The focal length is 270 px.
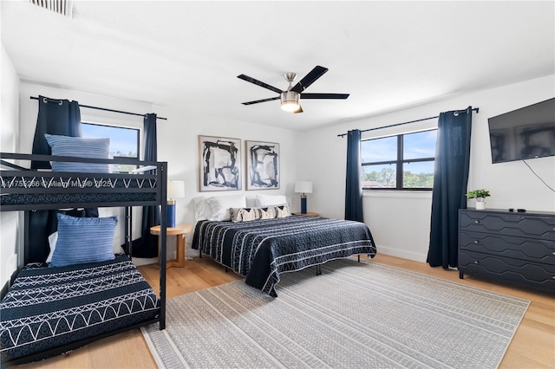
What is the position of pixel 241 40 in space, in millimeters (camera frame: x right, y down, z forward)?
(-293, -1176, 2172)

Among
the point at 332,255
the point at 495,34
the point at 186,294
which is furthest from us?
the point at 332,255

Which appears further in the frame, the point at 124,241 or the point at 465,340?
the point at 124,241

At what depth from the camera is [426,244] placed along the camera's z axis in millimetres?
3965

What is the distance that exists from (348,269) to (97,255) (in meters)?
3.00

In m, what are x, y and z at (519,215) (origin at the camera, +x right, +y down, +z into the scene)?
(2.54, 0.32, 2.80)

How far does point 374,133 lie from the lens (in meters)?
4.63

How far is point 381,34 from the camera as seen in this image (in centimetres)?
210

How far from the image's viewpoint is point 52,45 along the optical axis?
2256 mm

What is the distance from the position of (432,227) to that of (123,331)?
3820 millimetres

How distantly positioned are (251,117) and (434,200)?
3.16 m

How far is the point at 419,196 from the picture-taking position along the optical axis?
4043 mm

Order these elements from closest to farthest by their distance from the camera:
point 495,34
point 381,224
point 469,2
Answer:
1. point 469,2
2. point 495,34
3. point 381,224

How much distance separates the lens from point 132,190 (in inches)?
81.4

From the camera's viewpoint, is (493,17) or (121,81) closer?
(493,17)

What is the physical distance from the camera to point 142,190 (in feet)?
6.92

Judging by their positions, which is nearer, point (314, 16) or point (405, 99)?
point (314, 16)

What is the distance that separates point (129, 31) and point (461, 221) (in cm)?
395

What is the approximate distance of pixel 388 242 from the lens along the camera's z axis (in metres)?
4.43

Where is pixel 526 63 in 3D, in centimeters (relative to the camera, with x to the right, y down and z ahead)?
(246, -120, 263)

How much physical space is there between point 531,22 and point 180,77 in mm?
3089

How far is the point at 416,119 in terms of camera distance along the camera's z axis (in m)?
4.07

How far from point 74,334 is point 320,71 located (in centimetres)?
263
